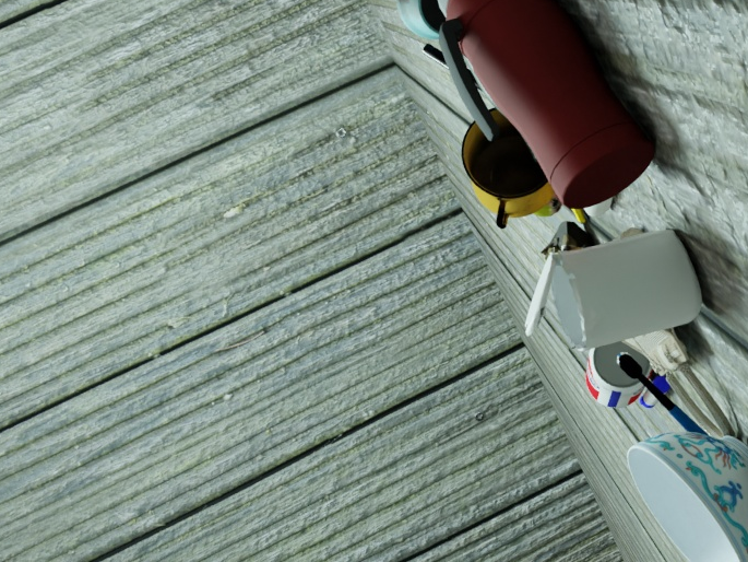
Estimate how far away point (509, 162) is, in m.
1.01
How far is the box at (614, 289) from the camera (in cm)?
75.5
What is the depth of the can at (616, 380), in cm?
112.3
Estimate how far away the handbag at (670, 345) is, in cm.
91.2
